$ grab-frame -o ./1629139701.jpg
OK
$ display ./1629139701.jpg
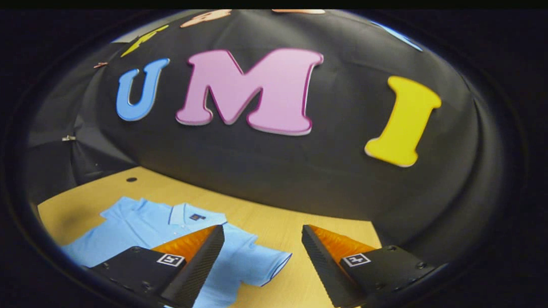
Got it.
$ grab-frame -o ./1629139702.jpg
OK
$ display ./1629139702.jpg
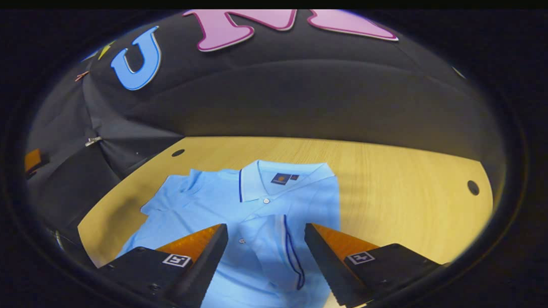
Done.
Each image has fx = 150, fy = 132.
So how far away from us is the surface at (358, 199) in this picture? roughly 21.7cm
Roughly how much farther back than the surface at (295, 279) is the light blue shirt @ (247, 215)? roughly 10.2cm
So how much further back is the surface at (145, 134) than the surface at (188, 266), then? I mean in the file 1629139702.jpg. roughly 41.0cm
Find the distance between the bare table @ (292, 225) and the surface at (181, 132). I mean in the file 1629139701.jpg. roughly 50.6cm
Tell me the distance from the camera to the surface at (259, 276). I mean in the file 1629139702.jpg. roughly 12.4cm
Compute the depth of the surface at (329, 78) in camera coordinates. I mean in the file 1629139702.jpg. roughly 23.9cm
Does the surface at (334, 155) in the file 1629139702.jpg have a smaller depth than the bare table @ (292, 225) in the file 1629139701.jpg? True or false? true
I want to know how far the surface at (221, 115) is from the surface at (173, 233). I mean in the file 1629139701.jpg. roughly 38.6cm
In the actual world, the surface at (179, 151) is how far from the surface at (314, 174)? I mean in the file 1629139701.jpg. roughly 45.8cm
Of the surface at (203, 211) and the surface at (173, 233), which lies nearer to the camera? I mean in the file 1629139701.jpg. the surface at (173, 233)
